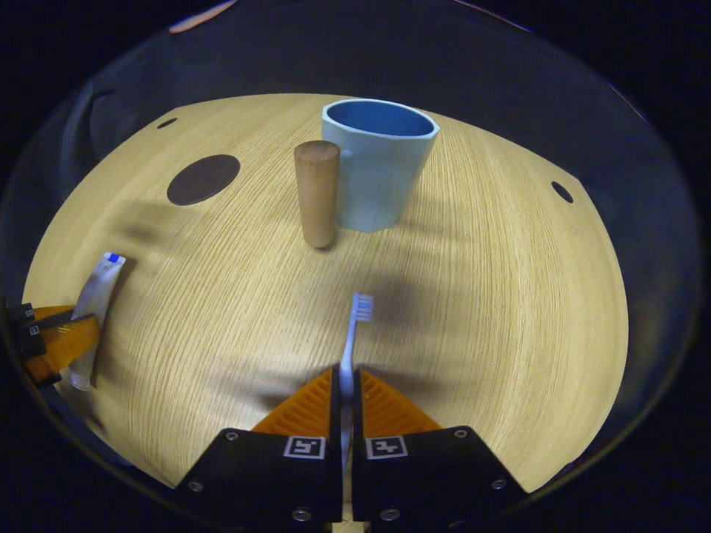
(1) Tell me how much more distant the desk at (x=496, y=296) is than the toothbrush at (x=348, y=374).
Solution: I'd say 0.045 metres.
(2) Tell me how much more distant pixel (x=530, y=320) is than pixel (x=466, y=421).
Solution: I'd say 0.044 metres.
(3) Tell me how much more distant pixel (x=487, y=327) is than pixel (x=325, y=129).
Solution: I'd say 0.034 metres.
